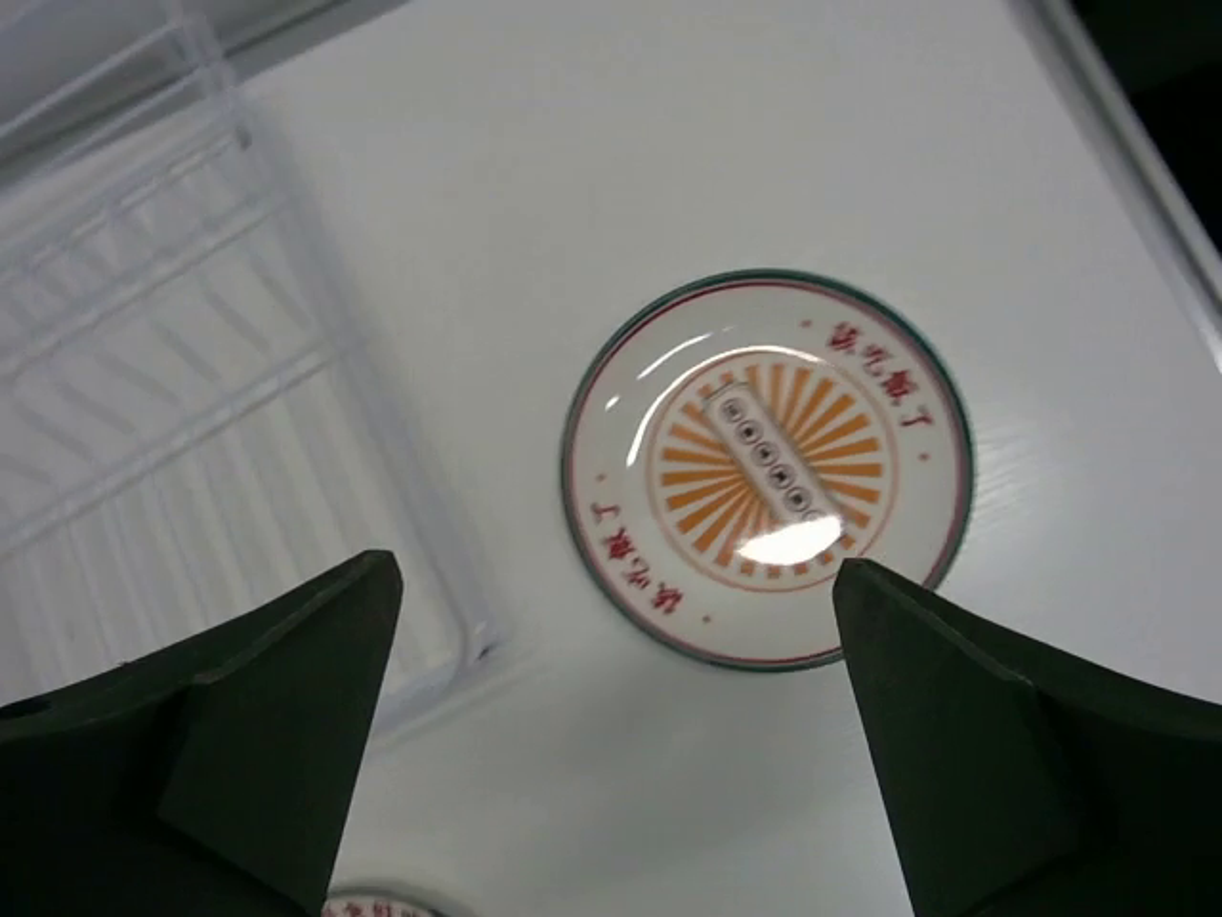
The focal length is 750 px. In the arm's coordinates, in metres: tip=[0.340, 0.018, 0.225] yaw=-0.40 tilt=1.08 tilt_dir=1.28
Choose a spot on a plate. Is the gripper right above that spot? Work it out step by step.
Plate: pixel (766, 430)
Where the gripper would land: (710, 610)
Gap right in the image ≈ 0.033 m
Gap up in the image ≈ 0.090 m
Image right, in the arm's axes = (cos(yaw), sin(yaw)) = (cos(-0.40), sin(-0.40)) = (0.921, -0.389)
Image up, in the arm's axes = (-sin(yaw), cos(yaw)) = (0.389, 0.921)
Move = gap right × image right + gap up × image up = 0.033 × (0.921, -0.389) + 0.090 × (0.389, 0.921) = (0.065, 0.070) m
Target = tip + move = (0.340, 0.018) + (0.065, 0.070) = (0.405, 0.088) m
Distance to move = √(0.065² + 0.070²) = 0.096 m
Lined up (within 0.02 m)? 0.096 ≥ 0.02, so no
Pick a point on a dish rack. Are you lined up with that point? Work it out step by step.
Dish rack: pixel (205, 438)
Where the gripper would land: (710, 610)
Gap right in the image ≈ -0.294 m
Gap up in the image ≈ 0.104 m
Image right, in the arm's axes = (cos(yaw), sin(yaw)) = (cos(-0.40), sin(-0.40)) = (0.921, -0.389)
Image up, in the arm's axes = (-sin(yaw), cos(yaw)) = (0.389, 0.921)
Move = gap right × image right + gap up × image up = -0.294 × (0.921, -0.389) + 0.104 × (0.389, 0.921) = (-0.230, 0.210) m
Target = tip + move = (0.340, 0.018) + (-0.230, 0.210) = (0.110, 0.228) m
Distance to move = √((-0.230)² + 0.210²) = 0.311 m
Lined up (within 0.02 m)? 0.311 ≥ 0.02, so no
